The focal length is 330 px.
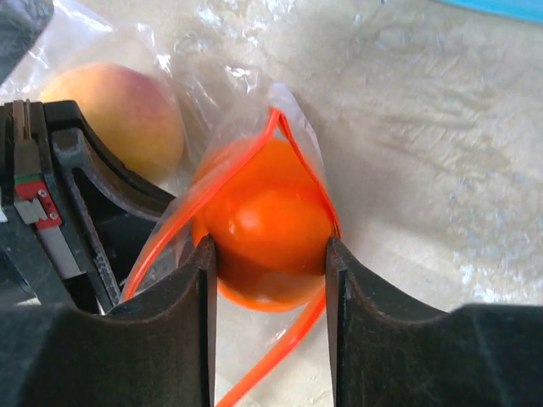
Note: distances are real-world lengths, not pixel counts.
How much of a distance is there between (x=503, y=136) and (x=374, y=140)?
56mm

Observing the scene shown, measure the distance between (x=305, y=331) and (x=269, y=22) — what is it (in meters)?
0.18

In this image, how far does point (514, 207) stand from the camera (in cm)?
14.8

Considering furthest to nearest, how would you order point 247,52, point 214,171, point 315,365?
point 315,365, point 247,52, point 214,171

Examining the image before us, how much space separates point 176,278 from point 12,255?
6.6cm

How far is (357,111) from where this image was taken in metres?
0.17

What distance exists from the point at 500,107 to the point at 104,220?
0.18 m

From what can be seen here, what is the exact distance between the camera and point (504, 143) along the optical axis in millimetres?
144

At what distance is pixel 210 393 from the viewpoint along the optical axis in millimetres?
110

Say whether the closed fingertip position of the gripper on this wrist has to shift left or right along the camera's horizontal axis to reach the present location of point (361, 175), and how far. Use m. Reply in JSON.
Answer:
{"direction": "right", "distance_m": 0.046}

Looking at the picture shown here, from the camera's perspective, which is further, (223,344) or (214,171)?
(223,344)

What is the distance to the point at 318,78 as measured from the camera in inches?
6.93

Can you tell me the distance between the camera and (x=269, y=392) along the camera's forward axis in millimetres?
250

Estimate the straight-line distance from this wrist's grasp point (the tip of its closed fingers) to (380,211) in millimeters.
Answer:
64

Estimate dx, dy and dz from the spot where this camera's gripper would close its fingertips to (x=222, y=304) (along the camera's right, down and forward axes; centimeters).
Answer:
(-4.0, 5.7, 10.2)

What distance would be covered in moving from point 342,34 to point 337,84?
24 mm

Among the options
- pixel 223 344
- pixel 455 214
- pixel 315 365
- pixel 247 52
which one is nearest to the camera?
pixel 455 214

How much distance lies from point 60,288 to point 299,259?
9.8 cm

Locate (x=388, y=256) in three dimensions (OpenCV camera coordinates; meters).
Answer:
(0.060, 0.026, 0.181)

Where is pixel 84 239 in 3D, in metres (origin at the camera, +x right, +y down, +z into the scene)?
(-0.079, 0.013, 0.135)

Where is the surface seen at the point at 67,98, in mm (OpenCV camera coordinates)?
(-110, -58, 173)

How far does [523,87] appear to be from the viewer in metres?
0.14

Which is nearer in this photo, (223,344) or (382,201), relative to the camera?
(382,201)

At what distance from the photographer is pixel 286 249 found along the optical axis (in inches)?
5.07

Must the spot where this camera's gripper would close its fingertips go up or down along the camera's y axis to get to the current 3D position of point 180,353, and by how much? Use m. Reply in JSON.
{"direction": "down", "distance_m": 0.017}

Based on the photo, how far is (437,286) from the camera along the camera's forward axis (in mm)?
172

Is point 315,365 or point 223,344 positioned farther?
point 223,344
